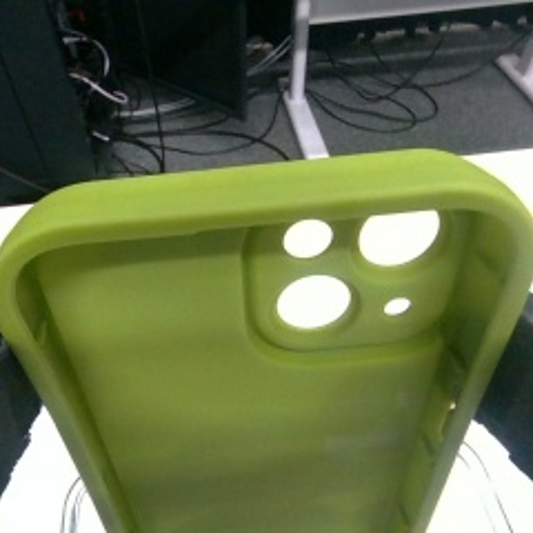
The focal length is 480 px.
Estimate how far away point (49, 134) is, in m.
1.105
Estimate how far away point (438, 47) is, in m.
1.701
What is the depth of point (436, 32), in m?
1.775
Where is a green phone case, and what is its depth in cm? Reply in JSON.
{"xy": [260, 367], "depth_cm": 8.3}
